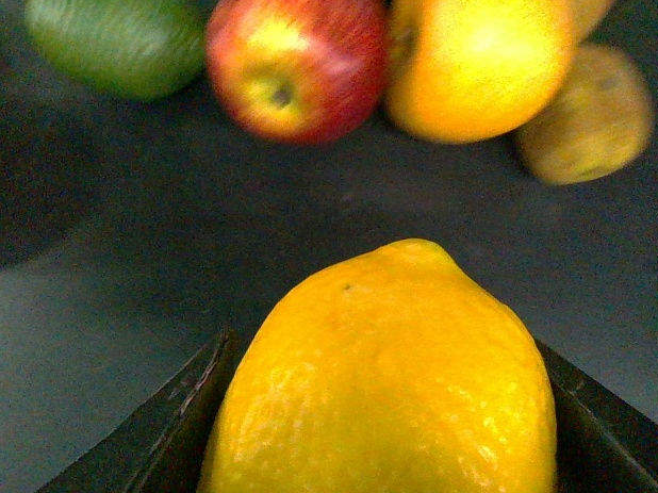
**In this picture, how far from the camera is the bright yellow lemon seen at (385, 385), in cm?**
6.2

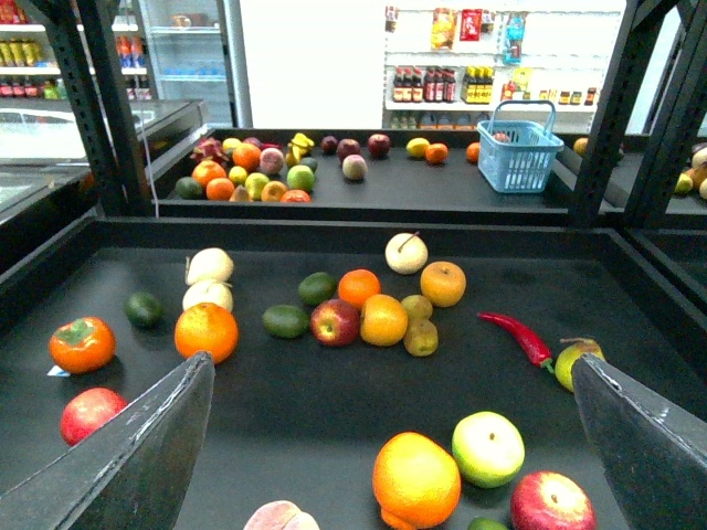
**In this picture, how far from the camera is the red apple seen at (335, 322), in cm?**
70.9

